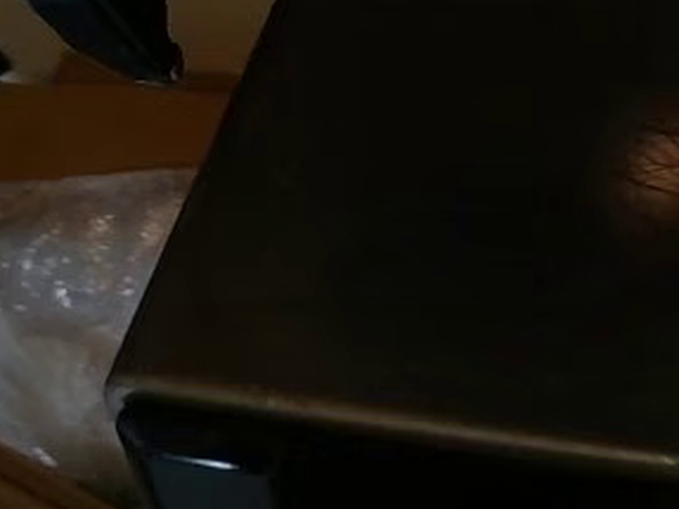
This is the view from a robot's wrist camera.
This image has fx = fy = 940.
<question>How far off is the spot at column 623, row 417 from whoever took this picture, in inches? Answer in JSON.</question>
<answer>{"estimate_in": 3.0}</answer>
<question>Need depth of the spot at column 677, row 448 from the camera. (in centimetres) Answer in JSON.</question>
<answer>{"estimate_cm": 7.4}</answer>
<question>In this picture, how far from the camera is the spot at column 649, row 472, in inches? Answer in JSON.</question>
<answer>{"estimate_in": 2.9}</answer>
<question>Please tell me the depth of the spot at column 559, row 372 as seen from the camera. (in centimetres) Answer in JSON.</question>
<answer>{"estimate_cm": 7.9}</answer>
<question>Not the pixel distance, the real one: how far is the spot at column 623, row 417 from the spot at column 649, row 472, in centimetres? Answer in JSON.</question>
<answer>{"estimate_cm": 0.5}</answer>
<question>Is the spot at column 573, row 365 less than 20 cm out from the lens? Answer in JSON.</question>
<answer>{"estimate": true}</answer>
